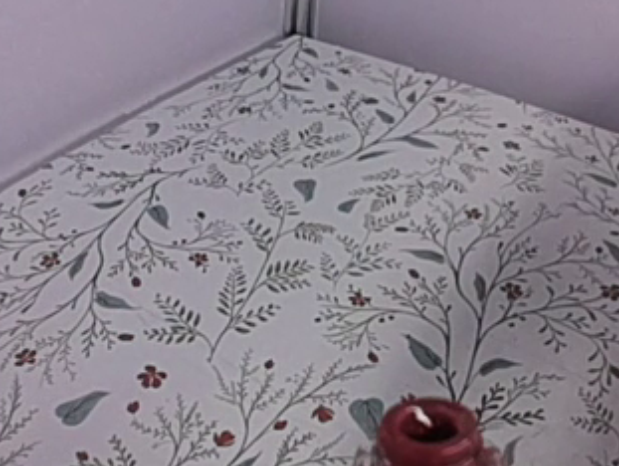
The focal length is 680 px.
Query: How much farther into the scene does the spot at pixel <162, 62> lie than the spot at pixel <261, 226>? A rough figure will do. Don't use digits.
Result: seventeen centimetres
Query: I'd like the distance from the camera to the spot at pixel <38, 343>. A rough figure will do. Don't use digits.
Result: forty centimetres
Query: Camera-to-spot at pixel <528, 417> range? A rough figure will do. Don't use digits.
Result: thirty-six centimetres
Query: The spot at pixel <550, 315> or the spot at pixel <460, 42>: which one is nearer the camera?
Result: the spot at pixel <550, 315>
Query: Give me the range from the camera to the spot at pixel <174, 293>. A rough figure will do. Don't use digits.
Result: forty-four centimetres
